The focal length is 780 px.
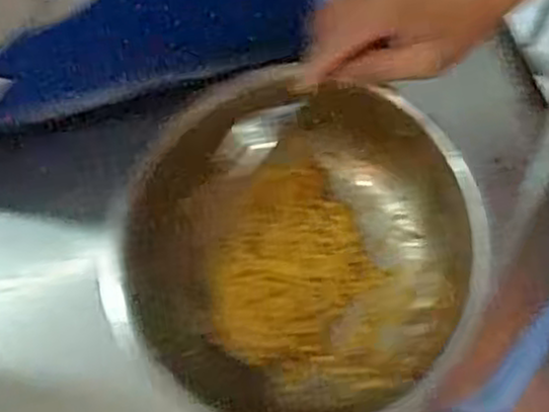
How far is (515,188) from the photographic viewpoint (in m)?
0.670

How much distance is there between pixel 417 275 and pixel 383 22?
230 millimetres

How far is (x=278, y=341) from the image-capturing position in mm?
624

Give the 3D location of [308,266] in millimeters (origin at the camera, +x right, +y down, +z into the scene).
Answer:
(29, 49, 646)

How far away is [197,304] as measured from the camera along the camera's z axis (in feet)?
2.094

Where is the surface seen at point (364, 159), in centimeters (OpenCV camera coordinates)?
(7.9, -4.1, 68.1)

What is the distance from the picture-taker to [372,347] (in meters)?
0.629

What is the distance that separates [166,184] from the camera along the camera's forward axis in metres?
0.653

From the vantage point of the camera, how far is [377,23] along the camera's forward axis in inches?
20.11

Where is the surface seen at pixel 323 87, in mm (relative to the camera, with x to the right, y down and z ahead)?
(35, -83, 541)

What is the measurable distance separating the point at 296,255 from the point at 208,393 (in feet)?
0.414

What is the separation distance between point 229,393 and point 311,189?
0.179 m

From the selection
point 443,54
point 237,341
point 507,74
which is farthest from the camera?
point 507,74

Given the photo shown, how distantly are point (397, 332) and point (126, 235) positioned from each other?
23.3 cm

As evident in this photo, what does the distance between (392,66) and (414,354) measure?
228 mm

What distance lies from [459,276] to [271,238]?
0.158 meters

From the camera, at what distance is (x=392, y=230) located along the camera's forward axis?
66.5 cm

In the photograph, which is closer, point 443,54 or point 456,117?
point 443,54

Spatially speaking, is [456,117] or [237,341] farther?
[456,117]

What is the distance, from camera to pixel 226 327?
62.9 centimetres

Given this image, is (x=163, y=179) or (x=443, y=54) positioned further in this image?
(x=163, y=179)

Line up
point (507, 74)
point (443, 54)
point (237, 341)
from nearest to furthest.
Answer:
point (443, 54) → point (237, 341) → point (507, 74)

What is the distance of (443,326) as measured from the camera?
605 millimetres
